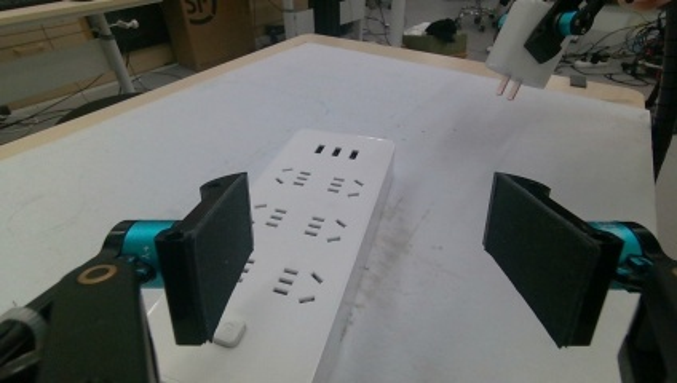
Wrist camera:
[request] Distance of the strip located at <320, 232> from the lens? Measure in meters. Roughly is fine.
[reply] 0.20 metres.
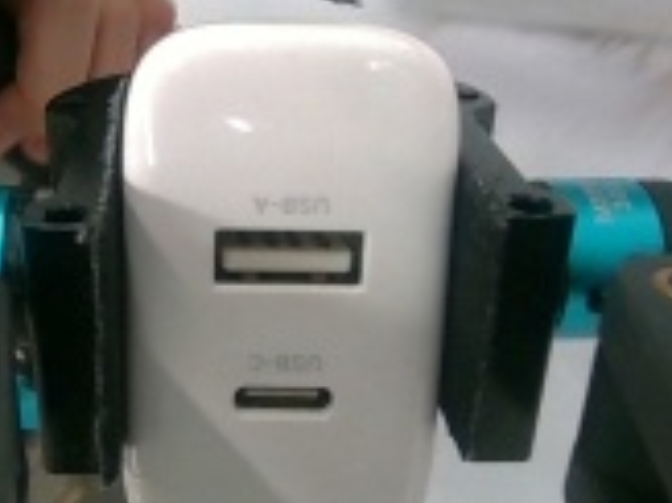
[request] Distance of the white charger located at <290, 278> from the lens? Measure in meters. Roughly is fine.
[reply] 0.10 metres.
